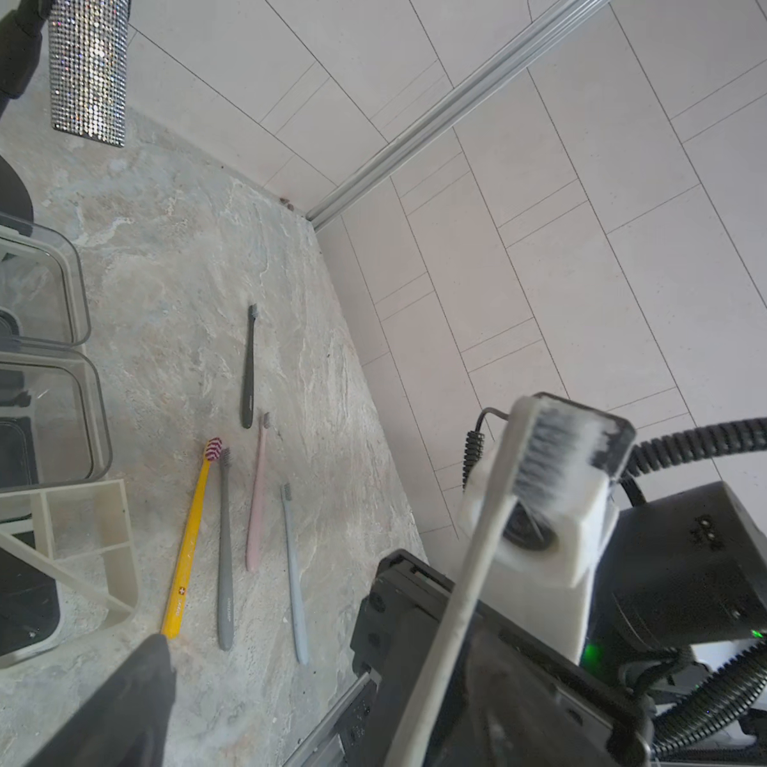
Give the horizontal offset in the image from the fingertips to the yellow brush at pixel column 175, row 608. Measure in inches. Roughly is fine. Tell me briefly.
Roughly 5 inches left for the yellow brush at pixel column 175, row 608.
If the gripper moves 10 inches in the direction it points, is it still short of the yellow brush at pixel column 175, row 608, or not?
No.
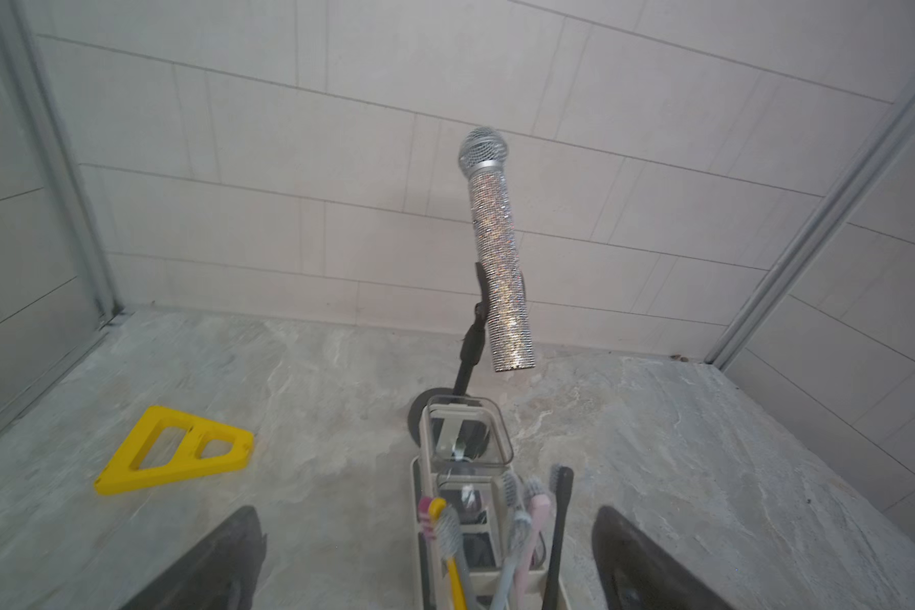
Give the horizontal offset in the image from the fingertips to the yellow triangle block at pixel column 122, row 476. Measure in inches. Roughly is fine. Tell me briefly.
Roughly 11 inches left for the yellow triangle block at pixel column 122, row 476.
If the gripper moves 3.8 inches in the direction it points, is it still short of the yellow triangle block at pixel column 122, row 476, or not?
Yes.
